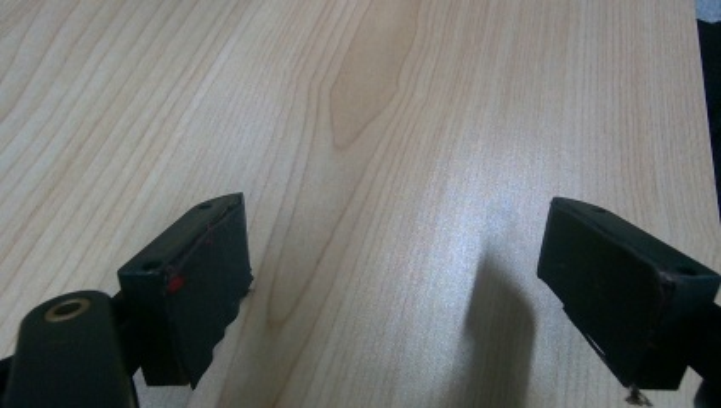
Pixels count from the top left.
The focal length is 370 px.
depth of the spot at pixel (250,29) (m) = 0.142
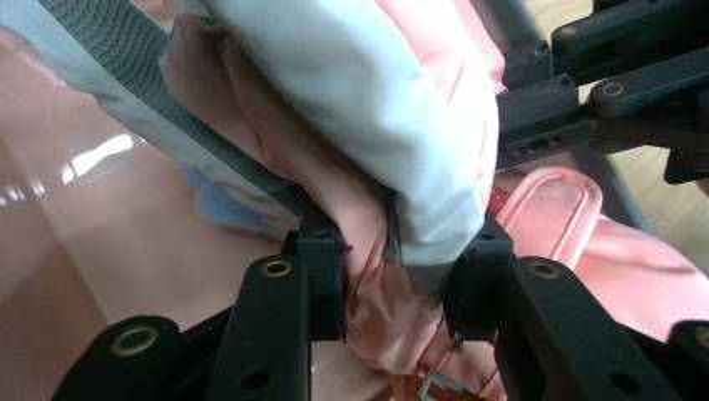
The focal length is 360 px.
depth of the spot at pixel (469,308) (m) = 0.079
